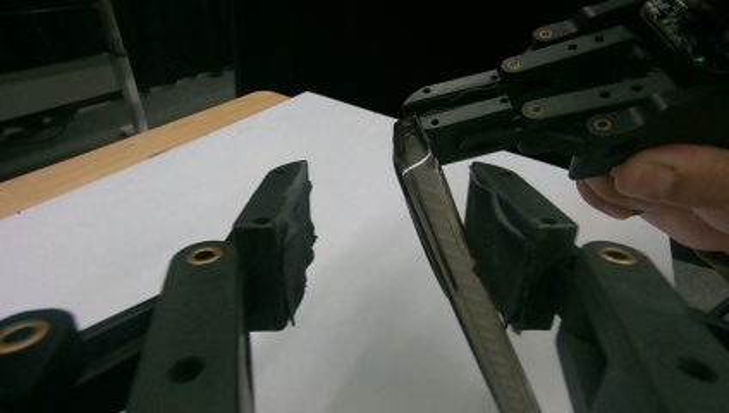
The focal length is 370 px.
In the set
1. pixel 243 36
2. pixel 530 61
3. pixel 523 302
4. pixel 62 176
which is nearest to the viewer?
pixel 523 302

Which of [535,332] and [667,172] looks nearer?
[667,172]

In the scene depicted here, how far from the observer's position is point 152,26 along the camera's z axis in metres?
1.96

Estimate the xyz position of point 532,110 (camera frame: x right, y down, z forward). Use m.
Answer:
(0.063, -0.036, 0.140)

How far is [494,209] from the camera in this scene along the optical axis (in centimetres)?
9.2

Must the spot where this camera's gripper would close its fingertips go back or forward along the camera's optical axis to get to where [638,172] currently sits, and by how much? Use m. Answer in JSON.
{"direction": "forward", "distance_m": 0.019}

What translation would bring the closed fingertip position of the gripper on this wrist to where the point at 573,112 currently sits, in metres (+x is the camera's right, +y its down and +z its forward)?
(0.065, -0.035, 0.020)

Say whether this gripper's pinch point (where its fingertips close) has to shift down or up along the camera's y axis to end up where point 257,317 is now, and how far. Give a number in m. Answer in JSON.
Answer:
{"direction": "down", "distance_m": 0.023}

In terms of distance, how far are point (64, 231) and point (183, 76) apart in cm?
223.6

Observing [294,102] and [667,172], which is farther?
[294,102]

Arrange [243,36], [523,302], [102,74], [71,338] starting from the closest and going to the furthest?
[71,338]
[523,302]
[243,36]
[102,74]

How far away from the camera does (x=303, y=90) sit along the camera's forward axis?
1.56 m

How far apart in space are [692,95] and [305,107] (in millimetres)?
482

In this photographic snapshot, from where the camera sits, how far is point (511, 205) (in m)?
0.09

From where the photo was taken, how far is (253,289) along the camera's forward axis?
3.27 inches

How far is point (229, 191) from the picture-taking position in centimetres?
37.0

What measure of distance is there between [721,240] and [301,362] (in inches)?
9.11

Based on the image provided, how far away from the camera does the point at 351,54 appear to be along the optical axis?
4.312ft

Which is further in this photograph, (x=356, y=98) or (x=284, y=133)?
(x=356, y=98)

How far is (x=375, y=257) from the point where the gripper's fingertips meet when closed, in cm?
20.7

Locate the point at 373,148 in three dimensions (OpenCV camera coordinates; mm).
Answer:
(12, -72, 466)

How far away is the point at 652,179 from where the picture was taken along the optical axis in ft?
0.43

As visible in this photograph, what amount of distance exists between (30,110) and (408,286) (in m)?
1.72

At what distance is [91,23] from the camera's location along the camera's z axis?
168.6cm

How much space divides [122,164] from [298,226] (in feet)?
1.39

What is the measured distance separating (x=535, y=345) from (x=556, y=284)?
0.21m

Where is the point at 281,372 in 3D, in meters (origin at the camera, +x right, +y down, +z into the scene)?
(-0.050, 0.101, 0.226)
